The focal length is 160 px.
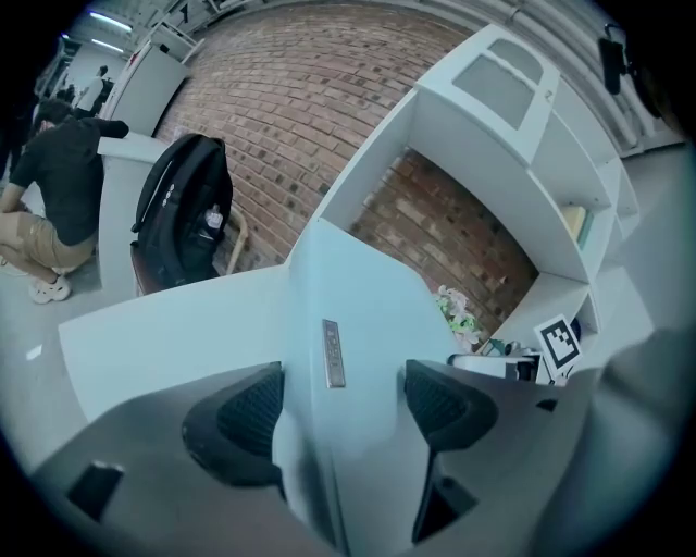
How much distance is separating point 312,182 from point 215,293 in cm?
59.7

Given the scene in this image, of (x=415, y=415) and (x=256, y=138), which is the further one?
(x=256, y=138)

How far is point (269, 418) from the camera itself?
6.2cm

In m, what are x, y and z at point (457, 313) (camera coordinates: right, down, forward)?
(0.298, 0.096, 0.397)

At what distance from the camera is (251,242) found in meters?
0.724

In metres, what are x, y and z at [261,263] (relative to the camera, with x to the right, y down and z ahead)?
(-0.417, -0.073, 0.737)

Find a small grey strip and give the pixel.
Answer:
(335,354)

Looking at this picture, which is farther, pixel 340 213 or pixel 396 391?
pixel 340 213

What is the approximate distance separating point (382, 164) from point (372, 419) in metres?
0.540

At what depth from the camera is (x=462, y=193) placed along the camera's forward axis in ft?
1.680

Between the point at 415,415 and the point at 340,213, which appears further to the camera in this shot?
the point at 340,213

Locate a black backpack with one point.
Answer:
(179, 217)

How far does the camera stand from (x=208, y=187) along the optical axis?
0.383 meters

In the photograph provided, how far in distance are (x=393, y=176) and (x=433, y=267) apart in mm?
381

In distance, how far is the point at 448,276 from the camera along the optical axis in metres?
0.593

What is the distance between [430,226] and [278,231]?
628 millimetres

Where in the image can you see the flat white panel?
[353, 288]

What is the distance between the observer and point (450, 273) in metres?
0.589

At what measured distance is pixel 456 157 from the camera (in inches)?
14.21

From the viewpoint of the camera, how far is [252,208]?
0.687 m
